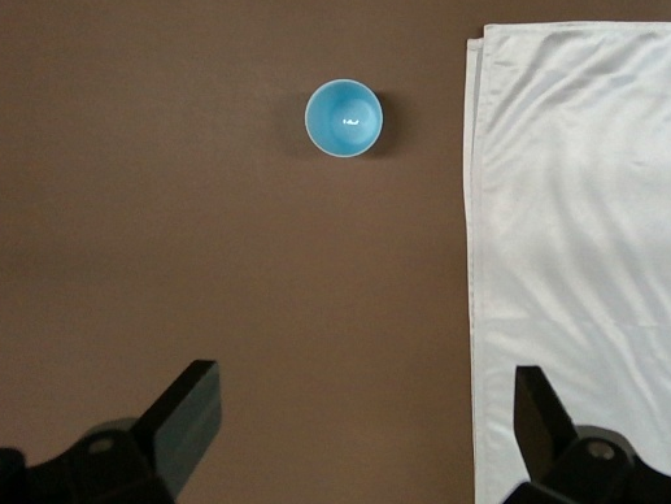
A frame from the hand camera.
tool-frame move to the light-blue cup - 2.2 inches to the left, 4.6 inches up and 16.7 inches forward
